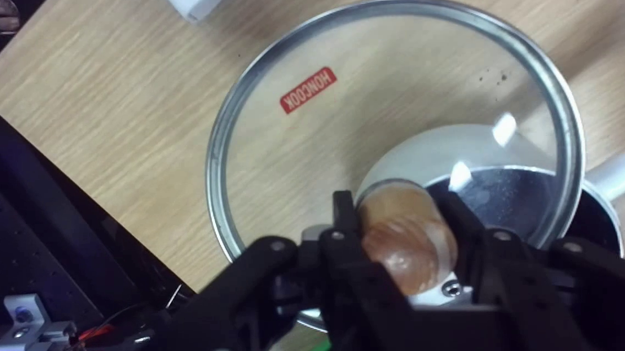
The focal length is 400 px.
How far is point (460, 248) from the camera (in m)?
0.143
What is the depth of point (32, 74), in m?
0.295
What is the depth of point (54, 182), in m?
0.358
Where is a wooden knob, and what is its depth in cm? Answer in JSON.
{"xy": [409, 242], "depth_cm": 12.8}
